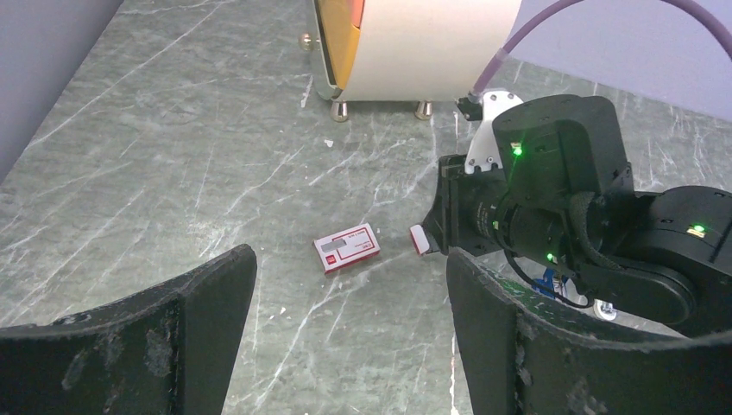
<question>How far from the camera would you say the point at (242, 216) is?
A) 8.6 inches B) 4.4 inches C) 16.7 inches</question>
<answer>C</answer>
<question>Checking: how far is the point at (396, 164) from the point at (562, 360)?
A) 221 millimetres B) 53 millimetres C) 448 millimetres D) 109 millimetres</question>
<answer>C</answer>
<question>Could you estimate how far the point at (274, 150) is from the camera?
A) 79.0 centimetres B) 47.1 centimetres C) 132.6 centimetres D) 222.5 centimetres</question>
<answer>B</answer>
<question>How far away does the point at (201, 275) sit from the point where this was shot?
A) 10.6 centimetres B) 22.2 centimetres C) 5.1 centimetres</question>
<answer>A</answer>
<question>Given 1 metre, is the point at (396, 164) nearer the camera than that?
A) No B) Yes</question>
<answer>B</answer>
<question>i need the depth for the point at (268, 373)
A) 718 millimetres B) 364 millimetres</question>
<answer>B</answer>
